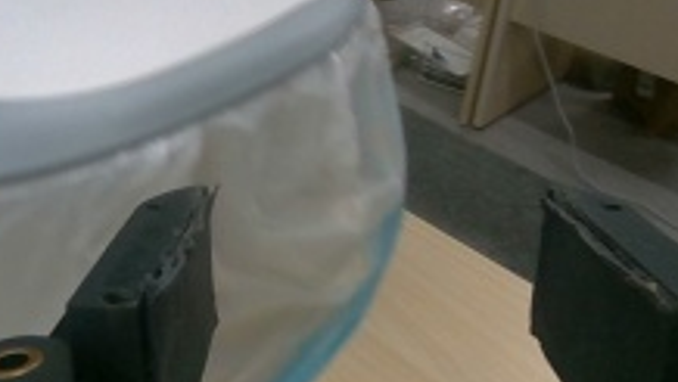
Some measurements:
Operator: Guess how far the white liner bag located at (x=278, y=200) is from the lens.
Robot: From the look of it, the white liner bag located at (x=278, y=200) is 21.7 cm from the camera.
Operator: Would the surface at (x=468, y=169) be more than 92 cm from the camera in this shot?
Robot: Yes
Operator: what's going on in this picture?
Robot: two black gripper fingers are spread apart in front of a big rounded thing with a grey rim and a whitish, wrinkly side edged in blue, with a grey floor and some wooden furniture behind.
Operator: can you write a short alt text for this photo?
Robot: a close-up from a robot gripper, with its two dark fingers open near a rounded, pale object on a wooden surface.
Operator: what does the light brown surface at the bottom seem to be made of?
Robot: it looks like wood or a wood-effect laminate with a pale grain.
